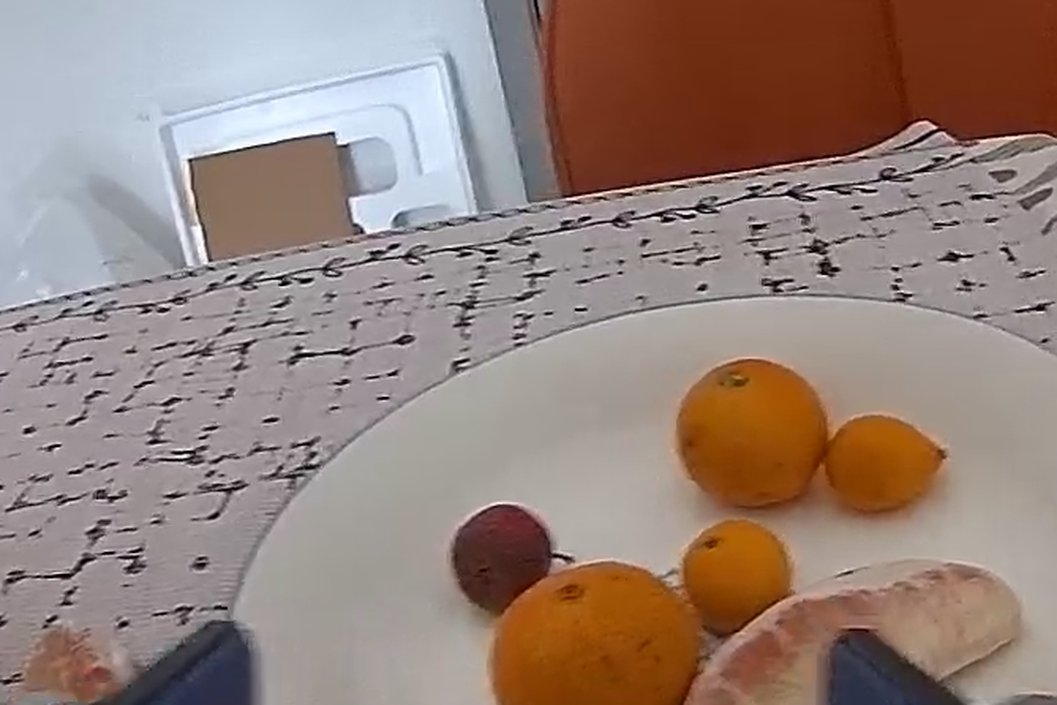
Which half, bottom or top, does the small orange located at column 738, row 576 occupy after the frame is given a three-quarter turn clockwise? top
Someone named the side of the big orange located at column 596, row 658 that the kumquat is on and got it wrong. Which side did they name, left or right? left
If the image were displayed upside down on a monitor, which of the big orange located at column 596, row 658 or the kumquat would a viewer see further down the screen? the kumquat
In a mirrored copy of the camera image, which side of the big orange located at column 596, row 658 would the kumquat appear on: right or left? left
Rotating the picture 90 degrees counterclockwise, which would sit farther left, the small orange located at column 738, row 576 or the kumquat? the kumquat
